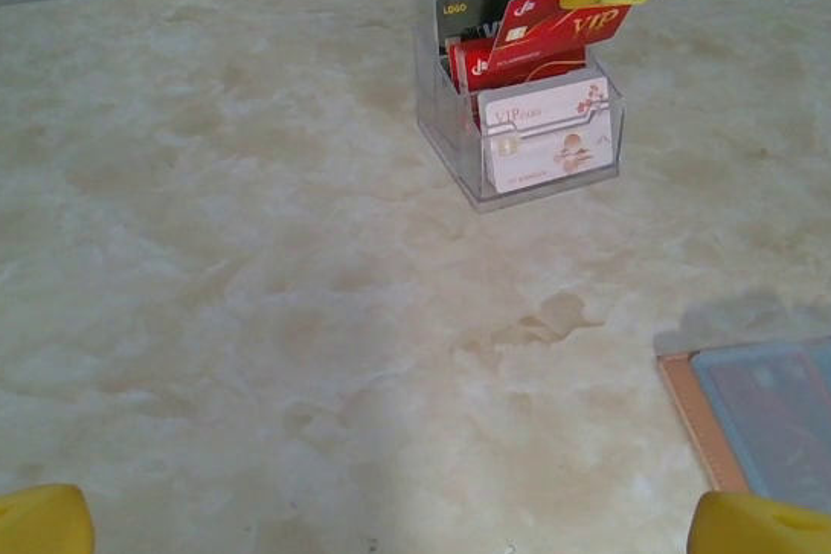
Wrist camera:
in-plane offset from the tool axis to the reddish credit card at <539, 28> ... Right 8.2 centimetres, up 6.2 centimetres.
end effector tip to the box at <471, 150> distance ... 30.9 centimetres.
remaining stroke from the gripper tips to the reddish credit card at <539, 28> ... 29.1 centimetres.
